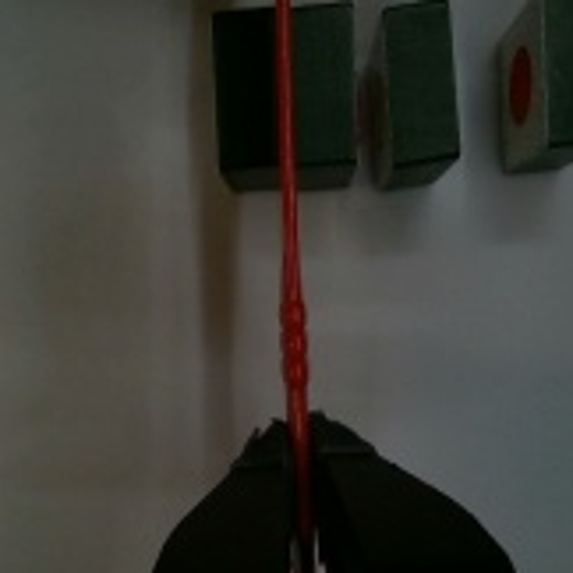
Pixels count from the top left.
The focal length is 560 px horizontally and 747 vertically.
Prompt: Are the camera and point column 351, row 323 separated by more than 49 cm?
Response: No

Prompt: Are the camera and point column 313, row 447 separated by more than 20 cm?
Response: No

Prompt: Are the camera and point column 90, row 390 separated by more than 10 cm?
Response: Yes

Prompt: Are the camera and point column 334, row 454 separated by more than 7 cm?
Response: Yes

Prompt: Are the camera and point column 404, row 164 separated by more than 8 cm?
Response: Yes

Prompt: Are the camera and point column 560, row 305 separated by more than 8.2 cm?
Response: Yes

